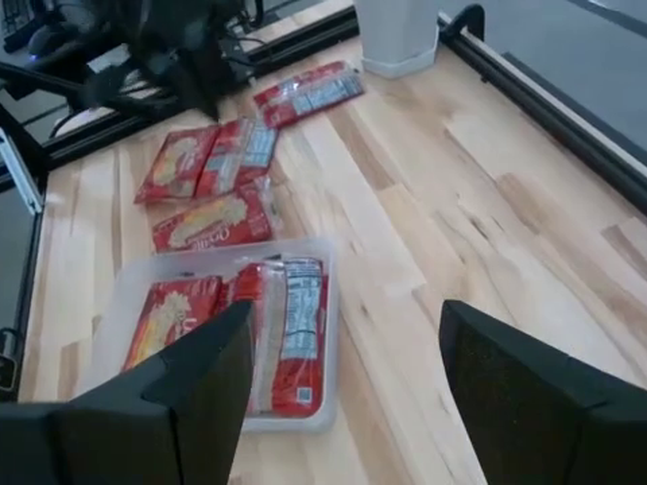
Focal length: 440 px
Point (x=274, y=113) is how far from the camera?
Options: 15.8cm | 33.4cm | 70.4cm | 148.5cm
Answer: 70.4cm
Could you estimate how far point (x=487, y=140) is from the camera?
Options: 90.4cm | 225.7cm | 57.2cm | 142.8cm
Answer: 57.2cm
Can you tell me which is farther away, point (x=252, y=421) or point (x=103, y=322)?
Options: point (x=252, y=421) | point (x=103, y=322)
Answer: point (x=103, y=322)
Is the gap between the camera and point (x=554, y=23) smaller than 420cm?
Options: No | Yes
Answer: Yes
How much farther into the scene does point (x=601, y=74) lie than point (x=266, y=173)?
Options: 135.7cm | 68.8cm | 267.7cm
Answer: 135.7cm
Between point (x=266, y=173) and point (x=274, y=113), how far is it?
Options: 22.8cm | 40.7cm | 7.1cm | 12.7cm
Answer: 12.7cm
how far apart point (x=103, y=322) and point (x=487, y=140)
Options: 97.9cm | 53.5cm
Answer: 53.5cm
